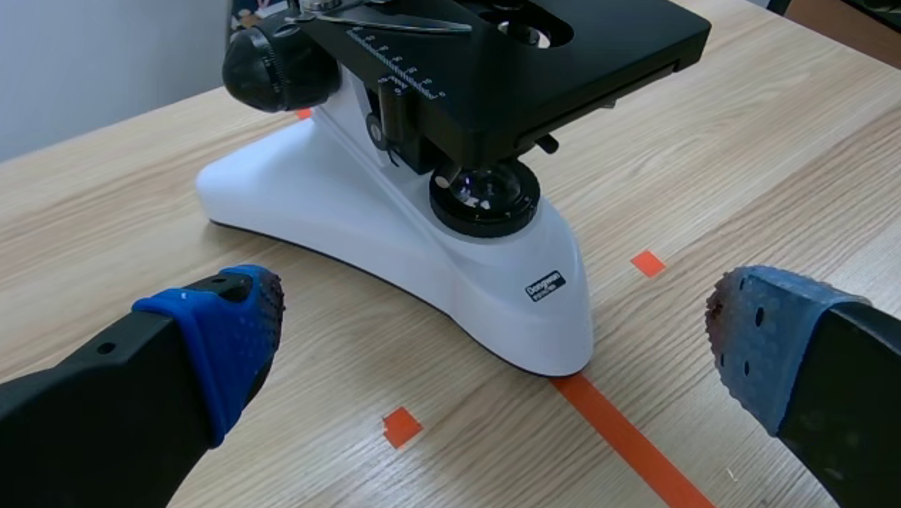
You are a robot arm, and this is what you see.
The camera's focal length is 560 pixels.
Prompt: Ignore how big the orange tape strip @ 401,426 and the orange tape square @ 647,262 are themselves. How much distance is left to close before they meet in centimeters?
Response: 19.6

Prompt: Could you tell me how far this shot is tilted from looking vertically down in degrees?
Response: 42

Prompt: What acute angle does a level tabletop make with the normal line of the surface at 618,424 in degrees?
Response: 90

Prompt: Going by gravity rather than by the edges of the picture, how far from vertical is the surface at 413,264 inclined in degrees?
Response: 10

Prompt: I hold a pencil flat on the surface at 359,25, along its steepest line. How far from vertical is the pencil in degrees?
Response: 78

